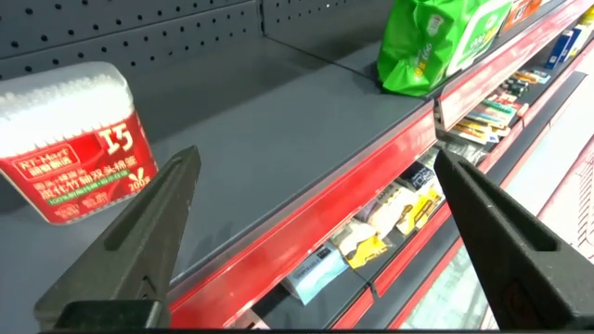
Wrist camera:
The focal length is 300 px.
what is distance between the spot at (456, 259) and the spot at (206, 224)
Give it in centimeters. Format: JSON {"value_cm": 123.4}
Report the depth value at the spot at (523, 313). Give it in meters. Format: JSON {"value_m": 0.077}
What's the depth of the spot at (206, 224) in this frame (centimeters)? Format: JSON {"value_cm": 22.2}
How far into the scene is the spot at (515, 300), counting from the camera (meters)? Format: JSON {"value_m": 0.080}
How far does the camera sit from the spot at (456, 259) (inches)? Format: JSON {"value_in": 47.0}
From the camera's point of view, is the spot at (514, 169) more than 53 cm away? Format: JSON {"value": true}
